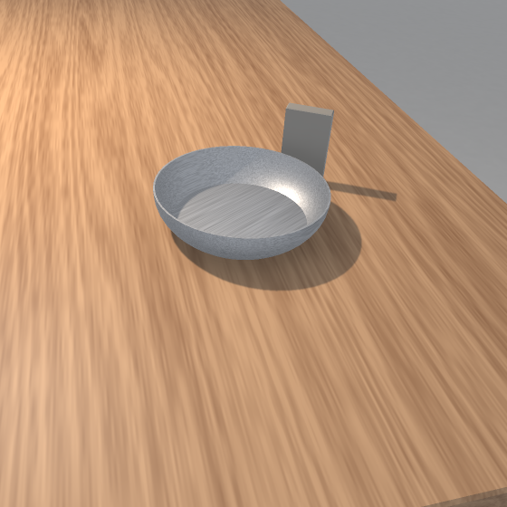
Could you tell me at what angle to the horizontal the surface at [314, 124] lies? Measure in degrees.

90°

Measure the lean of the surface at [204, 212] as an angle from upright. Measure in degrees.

90°

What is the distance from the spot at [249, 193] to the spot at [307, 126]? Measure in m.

0.075 m

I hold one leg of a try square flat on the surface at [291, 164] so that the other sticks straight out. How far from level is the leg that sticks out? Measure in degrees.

8°

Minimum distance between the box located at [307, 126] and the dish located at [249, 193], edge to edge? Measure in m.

0.008 m

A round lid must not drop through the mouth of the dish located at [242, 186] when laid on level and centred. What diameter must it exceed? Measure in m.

0.135 m

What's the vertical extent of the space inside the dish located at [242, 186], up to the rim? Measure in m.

0.029 m

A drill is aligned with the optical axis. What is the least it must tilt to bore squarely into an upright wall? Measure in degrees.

37°

